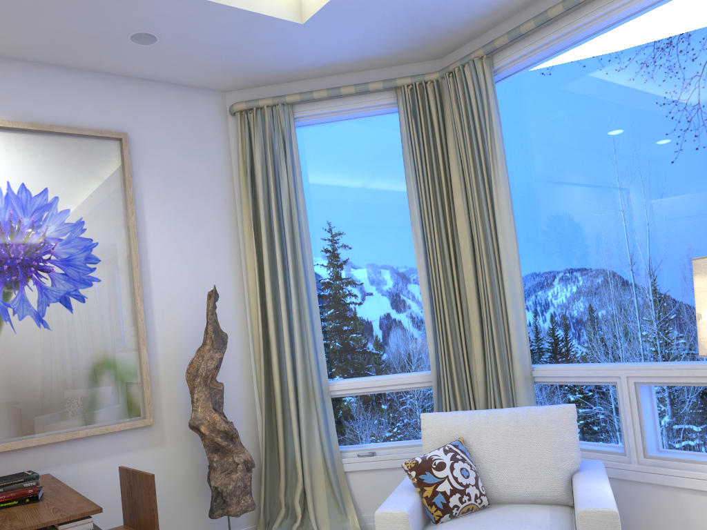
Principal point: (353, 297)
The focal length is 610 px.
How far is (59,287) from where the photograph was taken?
2.83m

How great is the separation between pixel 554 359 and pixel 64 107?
265 centimetres

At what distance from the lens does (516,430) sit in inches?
95.2

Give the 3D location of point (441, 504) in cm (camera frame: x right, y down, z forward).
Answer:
(32, 76, 225)

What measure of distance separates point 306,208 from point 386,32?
99 cm

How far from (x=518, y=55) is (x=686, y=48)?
75 centimetres

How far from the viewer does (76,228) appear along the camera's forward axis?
290cm

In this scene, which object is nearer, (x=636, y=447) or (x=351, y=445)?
(x=636, y=447)

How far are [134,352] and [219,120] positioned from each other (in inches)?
54.0

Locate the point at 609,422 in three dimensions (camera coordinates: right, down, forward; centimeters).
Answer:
(111, 54, 266)

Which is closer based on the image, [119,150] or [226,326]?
[119,150]

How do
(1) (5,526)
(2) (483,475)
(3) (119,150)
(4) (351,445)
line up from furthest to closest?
(4) (351,445)
(3) (119,150)
(2) (483,475)
(1) (5,526)

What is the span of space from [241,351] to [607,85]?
87.1 inches

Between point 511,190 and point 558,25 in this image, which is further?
point 511,190

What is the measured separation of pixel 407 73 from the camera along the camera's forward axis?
10.9 feet

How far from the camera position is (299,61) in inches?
125

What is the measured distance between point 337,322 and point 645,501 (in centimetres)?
172

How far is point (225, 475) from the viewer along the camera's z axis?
295cm

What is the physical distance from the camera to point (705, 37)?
2.32 metres

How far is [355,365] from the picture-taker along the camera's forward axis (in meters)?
3.39

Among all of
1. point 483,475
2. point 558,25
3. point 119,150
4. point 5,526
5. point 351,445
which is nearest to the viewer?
point 5,526

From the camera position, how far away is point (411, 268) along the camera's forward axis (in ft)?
11.1

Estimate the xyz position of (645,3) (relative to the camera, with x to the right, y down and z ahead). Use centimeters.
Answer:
(118, -119, 247)
